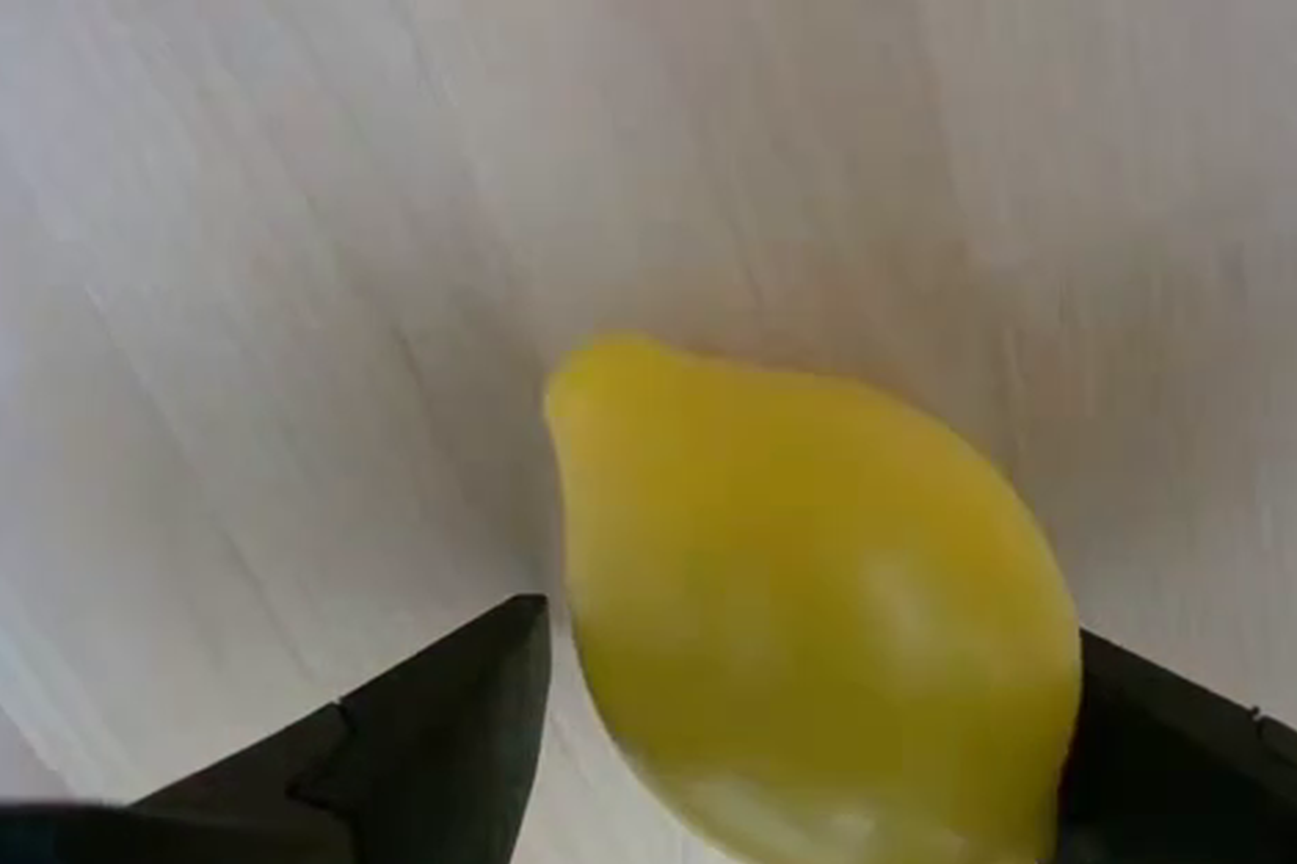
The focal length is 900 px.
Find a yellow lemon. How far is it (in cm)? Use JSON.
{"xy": [826, 622], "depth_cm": 7.8}
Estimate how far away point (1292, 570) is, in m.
0.103
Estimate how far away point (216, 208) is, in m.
0.093
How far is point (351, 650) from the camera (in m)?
0.114
